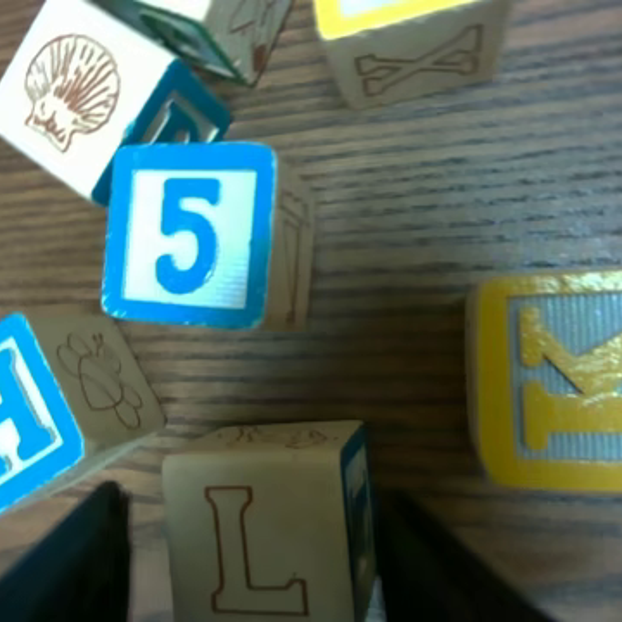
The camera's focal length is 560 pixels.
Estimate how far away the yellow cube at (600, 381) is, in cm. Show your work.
True size ~ 2.9 cm
Edge pixels: (596, 272), (606, 491)
Size in pixels = sqrt((606 - 596)**2 + (491 - 272)**2) = 219 px
Depth = focal length * true size / size in pixels = 560 * 2.9 / 219 = 7.4 cm
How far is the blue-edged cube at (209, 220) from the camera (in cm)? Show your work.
True size ~ 2.9 cm
Edge pixels: (204, 325), (214, 143)
Size in pixels = sqrt((214 - 204)**2 + (325 - 143)**2) = 182 px
Depth = focal length * true size / size in pixels = 560 * 2.9 / 182 = 8.9 cm
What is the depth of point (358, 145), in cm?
11.6
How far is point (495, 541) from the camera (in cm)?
10.5
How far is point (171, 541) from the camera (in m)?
0.084
